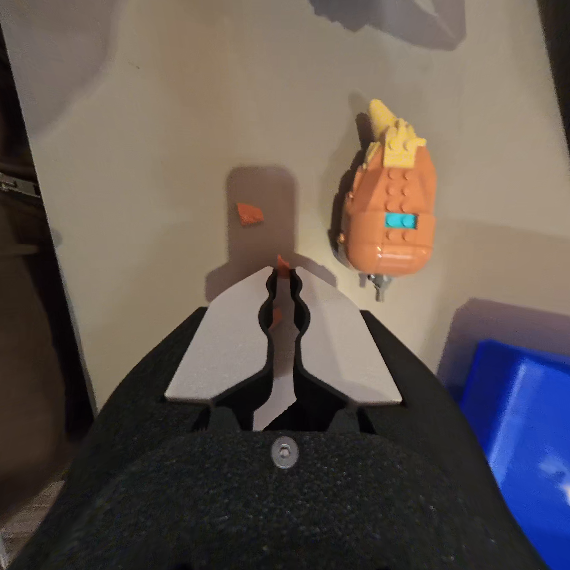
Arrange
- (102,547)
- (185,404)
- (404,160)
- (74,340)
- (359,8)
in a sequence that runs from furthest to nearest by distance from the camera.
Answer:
(74,340) → (359,8) → (404,160) → (185,404) → (102,547)

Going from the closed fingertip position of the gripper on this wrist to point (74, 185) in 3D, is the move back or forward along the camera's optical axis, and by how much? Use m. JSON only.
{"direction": "forward", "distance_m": 0.026}

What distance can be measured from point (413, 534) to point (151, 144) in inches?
8.61

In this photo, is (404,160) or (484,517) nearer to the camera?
(484,517)

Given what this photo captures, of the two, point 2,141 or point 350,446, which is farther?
point 2,141

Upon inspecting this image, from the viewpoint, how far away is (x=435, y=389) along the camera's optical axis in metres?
0.068

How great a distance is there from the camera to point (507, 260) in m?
0.168

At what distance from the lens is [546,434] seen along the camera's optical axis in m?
0.181

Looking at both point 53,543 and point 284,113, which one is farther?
point 284,113

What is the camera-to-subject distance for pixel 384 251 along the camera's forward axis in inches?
4.78

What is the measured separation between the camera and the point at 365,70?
0.154 m

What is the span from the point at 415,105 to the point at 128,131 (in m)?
0.193

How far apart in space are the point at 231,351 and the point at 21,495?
0.631ft

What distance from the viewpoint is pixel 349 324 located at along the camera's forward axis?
3.50 inches

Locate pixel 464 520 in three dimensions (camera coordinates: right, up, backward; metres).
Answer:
(0.031, -0.041, -0.042)

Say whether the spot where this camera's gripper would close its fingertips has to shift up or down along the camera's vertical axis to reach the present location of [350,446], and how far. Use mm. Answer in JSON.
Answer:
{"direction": "down", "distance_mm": 43}

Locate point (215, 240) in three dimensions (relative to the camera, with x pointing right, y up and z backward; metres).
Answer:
(-0.050, 0.032, -0.173)

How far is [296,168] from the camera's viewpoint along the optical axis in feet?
0.539

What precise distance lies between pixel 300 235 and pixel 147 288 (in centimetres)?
12.1

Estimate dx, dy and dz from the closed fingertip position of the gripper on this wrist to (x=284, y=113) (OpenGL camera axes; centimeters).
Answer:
(0.0, 10.6, -1.5)

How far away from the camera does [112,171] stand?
0.553ft

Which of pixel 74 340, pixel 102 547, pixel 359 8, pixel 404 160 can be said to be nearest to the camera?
pixel 102 547

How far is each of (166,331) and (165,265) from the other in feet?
0.166

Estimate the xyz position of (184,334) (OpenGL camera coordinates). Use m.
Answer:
(-0.035, -0.017, -0.083)

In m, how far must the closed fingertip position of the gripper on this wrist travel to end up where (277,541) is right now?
0.117

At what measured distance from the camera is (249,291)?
0.346 feet

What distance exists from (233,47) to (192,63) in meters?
0.029
